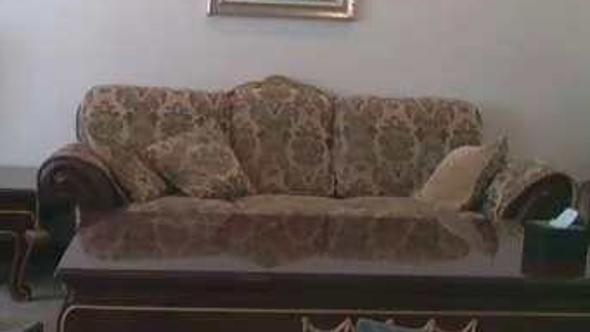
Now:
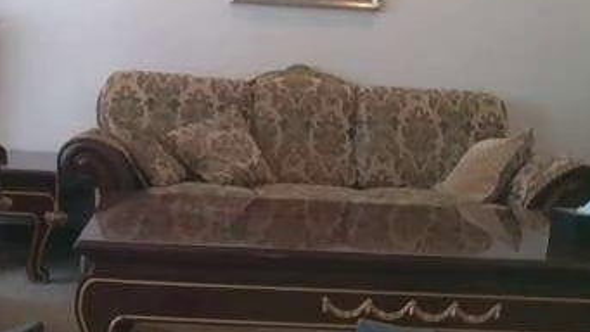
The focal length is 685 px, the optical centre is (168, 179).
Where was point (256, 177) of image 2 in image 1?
[236, 189]
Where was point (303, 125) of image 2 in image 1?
[281, 136]
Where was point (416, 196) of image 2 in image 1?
[394, 205]
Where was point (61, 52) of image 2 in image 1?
[39, 67]
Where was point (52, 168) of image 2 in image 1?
[32, 186]
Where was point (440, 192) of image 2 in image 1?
[418, 200]
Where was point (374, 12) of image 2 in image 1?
[349, 22]
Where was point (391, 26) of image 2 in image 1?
[367, 36]
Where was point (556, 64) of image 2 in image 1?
[528, 70]
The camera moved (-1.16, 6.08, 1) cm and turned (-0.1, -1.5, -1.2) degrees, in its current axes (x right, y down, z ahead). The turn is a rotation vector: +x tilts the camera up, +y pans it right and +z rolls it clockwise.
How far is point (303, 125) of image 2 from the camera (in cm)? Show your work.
Same point in image 1: (281, 136)
Lens distortion: small
Without the rotation = (281, 136) rotated by (0.1, 1.5, 1.2) degrees = (300, 137)
Disparity in y = 137 - 125 = 12 px
Pixels from centre = 137 - 179 = -42 px
Depth = (focal length * move down - pixels from centre * move ahead) / disparity = (685 * 6.08 - (-42) * 1) / 12 = (4164.8 - (-42)) / 12 = 4206.8 / 12 = 350.6 cm
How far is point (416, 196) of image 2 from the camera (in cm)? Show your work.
Same point in image 1: (394, 205)
Lens distortion: small
Without the rotation = (394, 205) rotated by (0.1, 1.5, 1.2) degrees = (413, 209)
Disparity in y = 209 - 196 = 13 px
Pixels from centre = 209 - 179 = 30 px
Depth = (focal length * move down - pixels from centre * move ahead) / disparity = (685 * 6.08 - 30 * 1) / 13 = (4164.8 - 30) / 13 = 4134.8 / 13 = 318.1 cm
